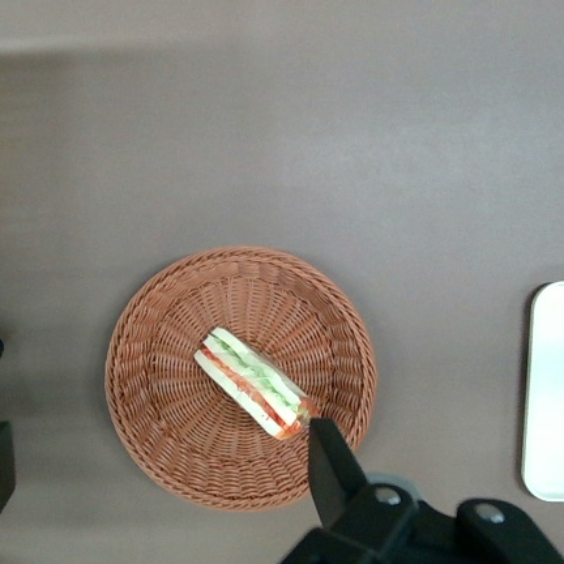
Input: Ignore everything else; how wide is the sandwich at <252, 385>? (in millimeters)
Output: About 52 mm.
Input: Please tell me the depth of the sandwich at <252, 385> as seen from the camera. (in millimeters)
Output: Maybe 505 mm.
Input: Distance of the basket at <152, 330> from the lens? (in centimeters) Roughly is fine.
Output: Roughly 58 cm from the viewpoint.
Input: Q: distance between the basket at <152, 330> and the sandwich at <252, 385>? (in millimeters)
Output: Best guess: 142 mm.
